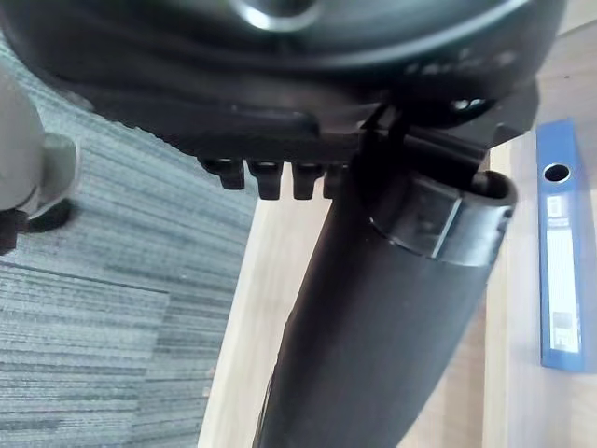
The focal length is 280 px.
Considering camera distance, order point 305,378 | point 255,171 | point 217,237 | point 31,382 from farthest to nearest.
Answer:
point 217,237, point 31,382, point 255,171, point 305,378

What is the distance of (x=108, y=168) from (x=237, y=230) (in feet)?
0.774

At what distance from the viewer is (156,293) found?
473 mm

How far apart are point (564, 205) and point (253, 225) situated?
502 mm

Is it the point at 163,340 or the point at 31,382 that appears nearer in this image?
the point at 31,382

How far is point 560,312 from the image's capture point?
29.5cm

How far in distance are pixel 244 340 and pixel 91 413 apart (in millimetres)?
236

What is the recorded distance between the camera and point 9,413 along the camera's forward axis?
346 mm

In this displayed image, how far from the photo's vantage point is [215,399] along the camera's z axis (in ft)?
1.663

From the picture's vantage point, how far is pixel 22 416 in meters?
0.354

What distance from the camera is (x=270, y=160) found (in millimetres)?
94

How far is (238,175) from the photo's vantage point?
13.8cm

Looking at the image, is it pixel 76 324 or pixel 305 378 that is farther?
pixel 76 324

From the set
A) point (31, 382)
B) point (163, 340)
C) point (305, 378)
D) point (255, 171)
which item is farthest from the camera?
point (163, 340)

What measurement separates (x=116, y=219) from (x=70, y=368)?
22.2 cm

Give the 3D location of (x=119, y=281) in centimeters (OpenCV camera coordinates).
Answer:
(-30.0, 6.8, 44.1)

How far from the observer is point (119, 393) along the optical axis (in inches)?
16.86

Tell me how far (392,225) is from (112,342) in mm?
521

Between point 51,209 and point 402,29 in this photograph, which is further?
point 51,209

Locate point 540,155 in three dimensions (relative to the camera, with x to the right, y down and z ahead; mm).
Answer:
(290, -104, 351)

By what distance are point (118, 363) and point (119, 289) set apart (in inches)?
4.44

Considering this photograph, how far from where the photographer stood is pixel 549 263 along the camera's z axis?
0.313 metres

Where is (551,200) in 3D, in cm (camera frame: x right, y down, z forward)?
(28.7, -4.5, 33.0)
